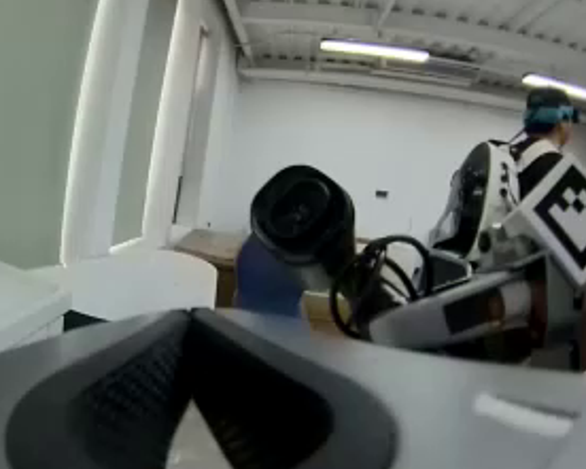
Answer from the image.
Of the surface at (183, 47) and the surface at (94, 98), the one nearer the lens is the surface at (94, 98).
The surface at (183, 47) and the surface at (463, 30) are 283 centimeters apart.
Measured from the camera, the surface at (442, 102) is 417 centimeters away.
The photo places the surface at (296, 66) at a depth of 385 centimeters.
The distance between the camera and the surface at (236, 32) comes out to 314 centimeters.
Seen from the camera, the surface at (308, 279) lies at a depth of 25 centimeters.
